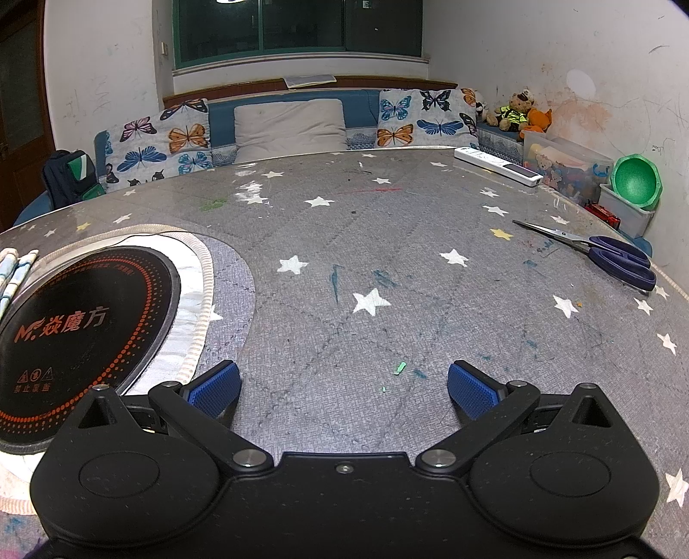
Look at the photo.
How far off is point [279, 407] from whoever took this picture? 14.7 cm.
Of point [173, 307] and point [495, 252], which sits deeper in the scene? Point [495, 252].
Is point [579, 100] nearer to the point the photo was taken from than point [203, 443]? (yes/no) No.
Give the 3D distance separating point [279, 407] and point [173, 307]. 11.8 cm.
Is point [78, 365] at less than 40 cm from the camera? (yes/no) Yes.
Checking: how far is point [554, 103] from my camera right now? 122.9 cm.
